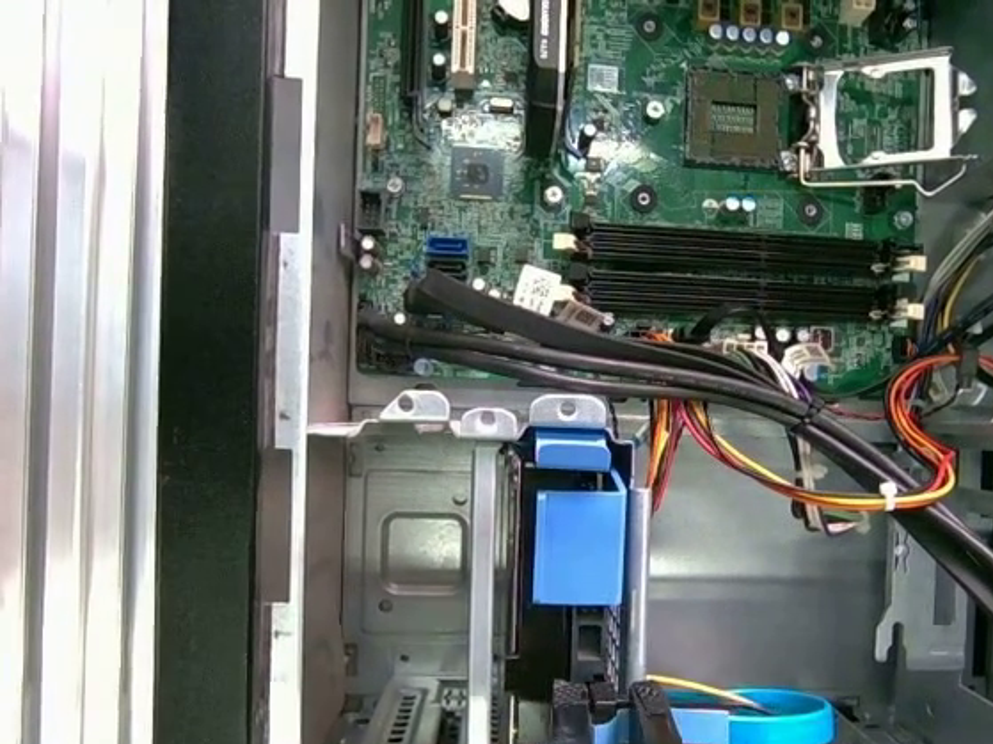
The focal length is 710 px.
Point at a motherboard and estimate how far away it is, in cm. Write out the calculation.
Pixel: (587, 158)
Opposite edges: (358, 184), (914, 196)
Span in the image = sqrt((914 - 358)^2 + (196 - 184)^2) = 556 px
Physical span ≈ 24.3 cm
Depth = focal length * physical span / span in the image = 710 * 24.3 / 556 = 31.0 cm
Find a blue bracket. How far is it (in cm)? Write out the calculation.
Pixel: (581, 524)
Opposite edges: (579, 606), (581, 430)
Span in the image = sqrt((581 - 579)^2 + (606 - 430)^2) = 176 px
Physical span ≈ 4.0 cm
Depth = focal length * physical span / span in the image = 710 * 4.0 / 176 = 16.1 cm
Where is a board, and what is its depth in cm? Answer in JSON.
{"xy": [452, 173], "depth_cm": 29.3}
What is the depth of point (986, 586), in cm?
22.0
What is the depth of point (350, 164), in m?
0.28
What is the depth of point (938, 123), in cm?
29.1
